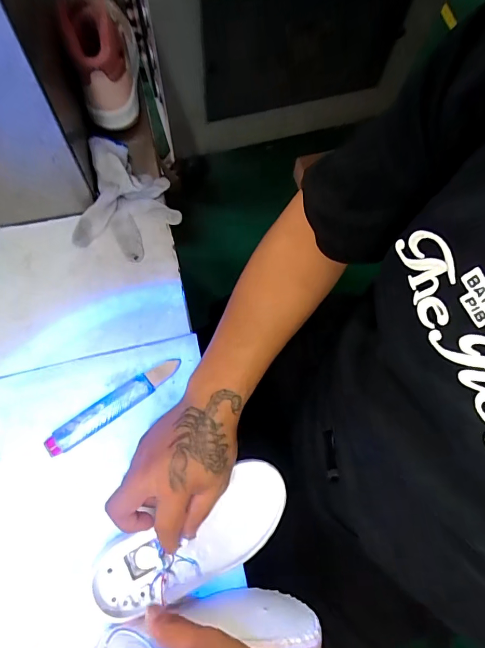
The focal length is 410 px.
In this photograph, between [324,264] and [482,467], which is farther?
[324,264]

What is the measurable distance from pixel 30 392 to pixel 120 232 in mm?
222

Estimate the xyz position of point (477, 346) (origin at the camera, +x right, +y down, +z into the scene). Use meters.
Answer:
(0.132, 0.012, 0.229)

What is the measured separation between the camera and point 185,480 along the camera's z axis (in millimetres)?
353

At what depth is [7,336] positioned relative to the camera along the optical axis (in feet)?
1.593

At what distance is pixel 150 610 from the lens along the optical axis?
0.340 meters

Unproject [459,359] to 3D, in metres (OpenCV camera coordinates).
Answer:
(0.129, 0.021, 0.242)

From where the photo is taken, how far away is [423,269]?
26.0 cm

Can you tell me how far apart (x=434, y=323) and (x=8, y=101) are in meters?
0.417

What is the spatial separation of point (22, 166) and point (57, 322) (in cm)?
18.0

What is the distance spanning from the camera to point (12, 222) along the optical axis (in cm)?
52.2

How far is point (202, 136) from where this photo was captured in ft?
4.154

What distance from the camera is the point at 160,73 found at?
1.017m

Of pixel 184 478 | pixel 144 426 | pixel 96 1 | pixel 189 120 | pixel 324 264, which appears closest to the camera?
pixel 184 478

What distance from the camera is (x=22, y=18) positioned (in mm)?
487

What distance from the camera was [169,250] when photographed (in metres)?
0.525

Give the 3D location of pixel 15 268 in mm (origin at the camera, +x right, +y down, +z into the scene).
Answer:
(-282, -69, 506)

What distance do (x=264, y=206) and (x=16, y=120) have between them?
1020 millimetres

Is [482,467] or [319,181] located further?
[319,181]

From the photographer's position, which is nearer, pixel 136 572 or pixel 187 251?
pixel 136 572

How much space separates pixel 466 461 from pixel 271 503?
223 millimetres

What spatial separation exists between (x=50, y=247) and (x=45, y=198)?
0.193 feet

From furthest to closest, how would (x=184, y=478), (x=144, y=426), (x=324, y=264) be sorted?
1. (x=144, y=426)
2. (x=324, y=264)
3. (x=184, y=478)
